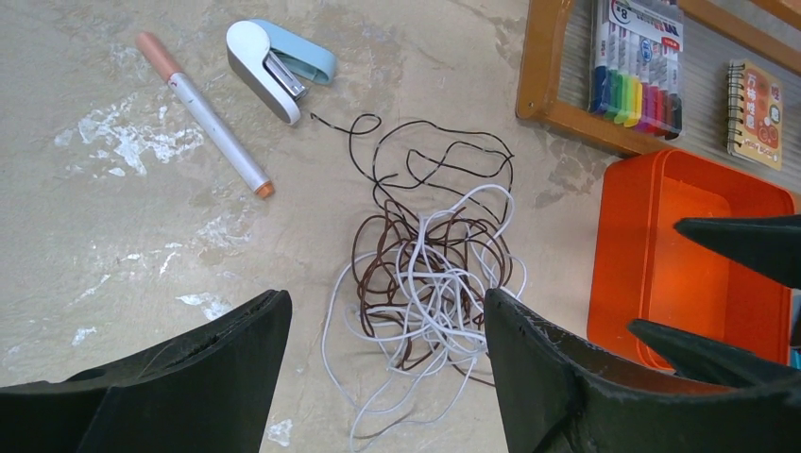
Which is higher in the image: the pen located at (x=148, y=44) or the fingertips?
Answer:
the pen located at (x=148, y=44)
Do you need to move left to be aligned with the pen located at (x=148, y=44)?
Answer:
yes
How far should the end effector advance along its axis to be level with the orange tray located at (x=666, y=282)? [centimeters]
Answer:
15.0
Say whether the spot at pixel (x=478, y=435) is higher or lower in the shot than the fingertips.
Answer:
lower
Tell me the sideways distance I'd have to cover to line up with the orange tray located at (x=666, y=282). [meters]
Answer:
0.267 right
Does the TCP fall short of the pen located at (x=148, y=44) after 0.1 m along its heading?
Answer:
yes
